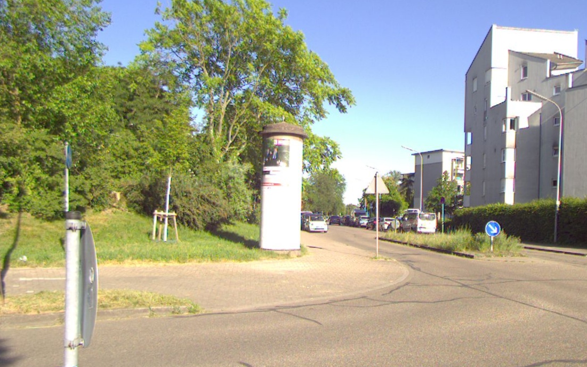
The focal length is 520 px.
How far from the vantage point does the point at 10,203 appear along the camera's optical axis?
19.2 m

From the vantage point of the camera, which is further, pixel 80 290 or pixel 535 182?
pixel 535 182

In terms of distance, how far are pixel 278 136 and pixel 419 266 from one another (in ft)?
19.3

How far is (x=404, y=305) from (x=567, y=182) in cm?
3987

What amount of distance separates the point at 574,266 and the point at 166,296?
41.9 feet

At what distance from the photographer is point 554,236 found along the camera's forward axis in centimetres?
3117

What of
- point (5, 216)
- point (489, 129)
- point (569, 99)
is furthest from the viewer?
point (489, 129)

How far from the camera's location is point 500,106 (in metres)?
49.1

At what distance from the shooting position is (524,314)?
810 centimetres

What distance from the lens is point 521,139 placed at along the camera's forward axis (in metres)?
48.5

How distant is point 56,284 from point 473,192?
50.5 meters

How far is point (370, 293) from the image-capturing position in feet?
34.4

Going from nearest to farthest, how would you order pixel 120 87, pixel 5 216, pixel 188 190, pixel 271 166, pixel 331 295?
pixel 331 295
pixel 271 166
pixel 5 216
pixel 188 190
pixel 120 87

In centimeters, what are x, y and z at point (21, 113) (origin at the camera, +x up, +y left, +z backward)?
(260, 1066, -2111)

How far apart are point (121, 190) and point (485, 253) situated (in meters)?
15.9

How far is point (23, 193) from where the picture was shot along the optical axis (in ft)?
63.7

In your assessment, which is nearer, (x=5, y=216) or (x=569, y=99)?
(x=5, y=216)

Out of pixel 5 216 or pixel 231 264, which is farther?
pixel 5 216

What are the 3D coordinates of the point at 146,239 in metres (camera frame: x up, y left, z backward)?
(-1.85, 4.98, -17.90)

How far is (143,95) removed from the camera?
47298 mm

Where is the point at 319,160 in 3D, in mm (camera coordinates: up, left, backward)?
(1271, -1524, -30850)

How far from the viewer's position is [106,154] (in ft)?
72.6

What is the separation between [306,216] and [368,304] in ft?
122
